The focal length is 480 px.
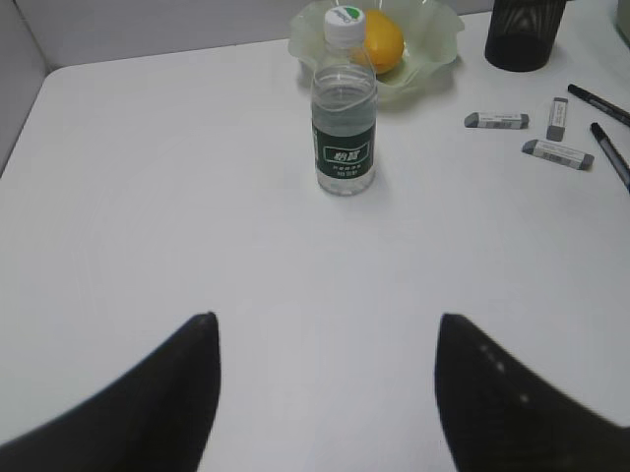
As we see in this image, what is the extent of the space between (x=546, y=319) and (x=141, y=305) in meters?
0.329

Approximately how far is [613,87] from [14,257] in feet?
2.181

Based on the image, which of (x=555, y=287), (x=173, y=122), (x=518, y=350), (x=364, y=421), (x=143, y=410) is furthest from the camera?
(x=173, y=122)

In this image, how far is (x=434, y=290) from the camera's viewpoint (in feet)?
1.320

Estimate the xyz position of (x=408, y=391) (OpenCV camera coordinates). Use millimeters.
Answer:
(66, 124, 348)

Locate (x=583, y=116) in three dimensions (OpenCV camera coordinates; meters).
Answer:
(0.294, -0.112, 0.536)

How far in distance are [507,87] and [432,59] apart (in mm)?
95

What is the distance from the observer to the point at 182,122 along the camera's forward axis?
0.578m

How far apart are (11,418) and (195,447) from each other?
333mm

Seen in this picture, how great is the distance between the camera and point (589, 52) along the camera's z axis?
0.617 meters

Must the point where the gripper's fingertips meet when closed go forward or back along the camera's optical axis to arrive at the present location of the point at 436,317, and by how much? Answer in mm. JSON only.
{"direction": "forward", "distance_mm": 266}

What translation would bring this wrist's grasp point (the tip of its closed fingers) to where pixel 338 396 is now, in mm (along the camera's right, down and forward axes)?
(14, 93, 229)

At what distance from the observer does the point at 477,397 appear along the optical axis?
0.301 feet

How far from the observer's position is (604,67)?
59.4 centimetres

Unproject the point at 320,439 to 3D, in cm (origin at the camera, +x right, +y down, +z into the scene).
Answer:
(0.4, 15.0, 33.1)

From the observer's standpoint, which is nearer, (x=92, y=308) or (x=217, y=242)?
(x=92, y=308)

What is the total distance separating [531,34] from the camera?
57.0cm

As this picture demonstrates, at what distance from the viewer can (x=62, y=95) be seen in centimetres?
63.1

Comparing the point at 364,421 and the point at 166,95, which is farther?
the point at 166,95

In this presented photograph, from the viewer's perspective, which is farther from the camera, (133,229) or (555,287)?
(133,229)

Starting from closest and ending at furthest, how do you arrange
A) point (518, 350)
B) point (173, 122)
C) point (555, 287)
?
point (518, 350)
point (555, 287)
point (173, 122)

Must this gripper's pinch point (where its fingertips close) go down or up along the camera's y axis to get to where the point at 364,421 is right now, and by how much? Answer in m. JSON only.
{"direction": "down", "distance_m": 0.105}

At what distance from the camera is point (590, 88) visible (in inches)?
22.43

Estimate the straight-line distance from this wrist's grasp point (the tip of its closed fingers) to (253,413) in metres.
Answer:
0.252

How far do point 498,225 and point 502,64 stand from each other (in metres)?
0.265

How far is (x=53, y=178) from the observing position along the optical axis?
0.525 meters

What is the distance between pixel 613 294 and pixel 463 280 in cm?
11.6
